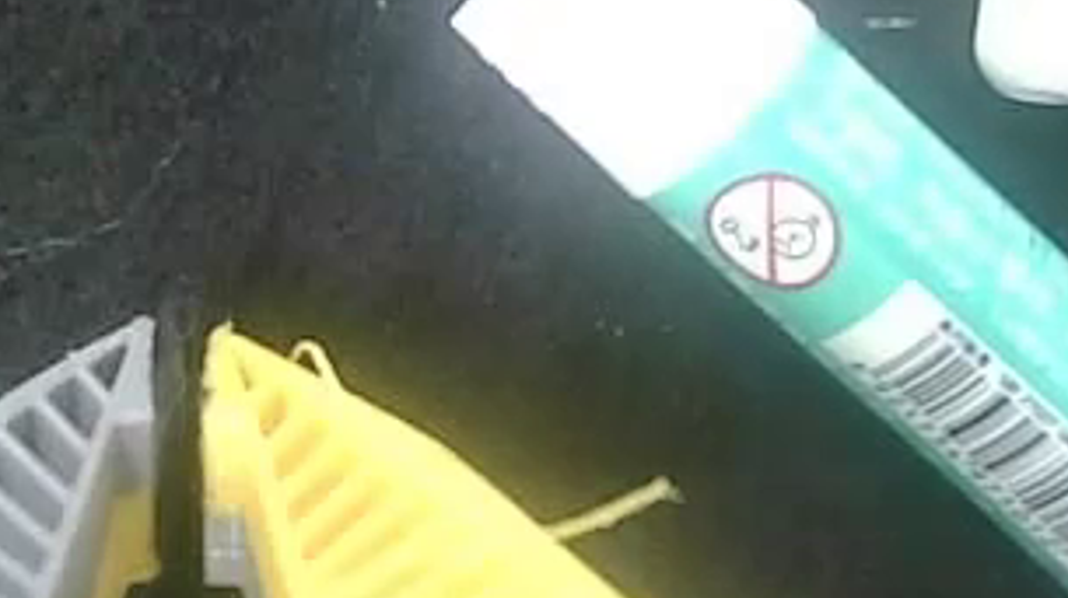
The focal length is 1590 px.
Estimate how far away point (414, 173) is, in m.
0.137
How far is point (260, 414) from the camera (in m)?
0.123
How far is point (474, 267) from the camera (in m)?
0.136
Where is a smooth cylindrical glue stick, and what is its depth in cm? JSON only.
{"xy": [919, 267], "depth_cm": 11.6}
